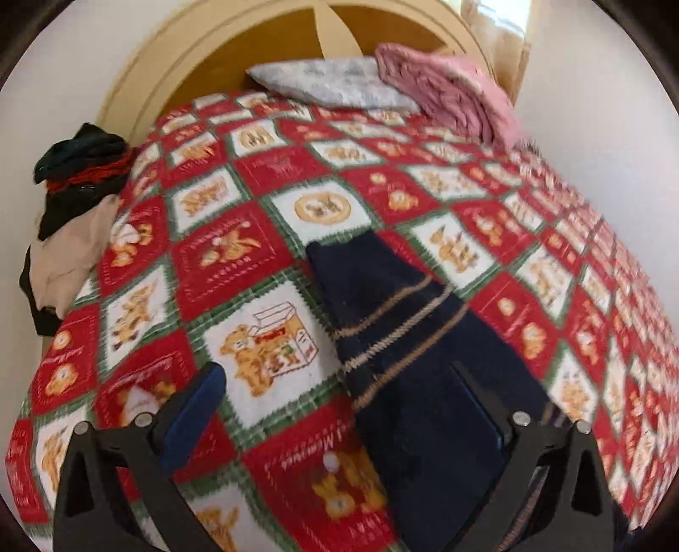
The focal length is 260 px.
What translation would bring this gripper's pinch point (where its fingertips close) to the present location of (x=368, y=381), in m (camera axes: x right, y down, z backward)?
(0.020, 0.015, -0.004)

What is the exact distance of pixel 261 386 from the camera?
137 millimetres

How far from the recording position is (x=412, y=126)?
1.620 ft

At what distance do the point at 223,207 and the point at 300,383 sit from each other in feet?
0.586

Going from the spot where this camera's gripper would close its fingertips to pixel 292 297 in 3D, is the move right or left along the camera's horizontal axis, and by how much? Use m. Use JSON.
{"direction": "left", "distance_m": 0.026}

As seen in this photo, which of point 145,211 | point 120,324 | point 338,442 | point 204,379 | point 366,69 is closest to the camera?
point 204,379

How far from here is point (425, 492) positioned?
98mm

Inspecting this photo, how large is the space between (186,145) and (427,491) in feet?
1.609

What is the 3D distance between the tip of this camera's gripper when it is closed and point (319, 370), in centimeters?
1.8

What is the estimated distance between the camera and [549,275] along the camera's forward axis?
23.3cm

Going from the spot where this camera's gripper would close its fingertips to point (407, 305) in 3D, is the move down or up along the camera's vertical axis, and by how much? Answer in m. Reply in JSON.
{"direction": "up", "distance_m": 0.025}

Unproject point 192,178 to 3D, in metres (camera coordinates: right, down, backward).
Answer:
(-0.166, -0.133, -0.257)

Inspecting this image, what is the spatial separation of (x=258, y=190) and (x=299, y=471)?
0.783 feet

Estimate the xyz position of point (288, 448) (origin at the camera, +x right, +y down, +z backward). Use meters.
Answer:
(-0.023, 0.084, -0.118)

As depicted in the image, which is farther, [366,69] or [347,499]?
[366,69]

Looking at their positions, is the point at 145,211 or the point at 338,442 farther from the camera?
the point at 145,211

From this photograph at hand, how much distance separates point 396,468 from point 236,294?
14.6cm

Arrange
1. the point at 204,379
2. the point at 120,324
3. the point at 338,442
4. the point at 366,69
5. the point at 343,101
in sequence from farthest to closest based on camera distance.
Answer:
the point at 366,69
the point at 343,101
the point at 120,324
the point at 338,442
the point at 204,379

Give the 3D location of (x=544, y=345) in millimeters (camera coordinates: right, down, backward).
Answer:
(185, 48, -167)

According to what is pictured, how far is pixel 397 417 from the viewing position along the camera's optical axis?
12.4 centimetres

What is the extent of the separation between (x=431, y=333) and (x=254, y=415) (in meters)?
0.118

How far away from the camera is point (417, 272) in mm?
188

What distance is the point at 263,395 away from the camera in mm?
134

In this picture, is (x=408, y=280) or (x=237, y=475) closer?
(x=237, y=475)

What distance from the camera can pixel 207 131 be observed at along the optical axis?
34.5cm

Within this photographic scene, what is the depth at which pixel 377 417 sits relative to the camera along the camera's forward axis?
4.86 inches

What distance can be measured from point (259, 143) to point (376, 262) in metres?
0.252
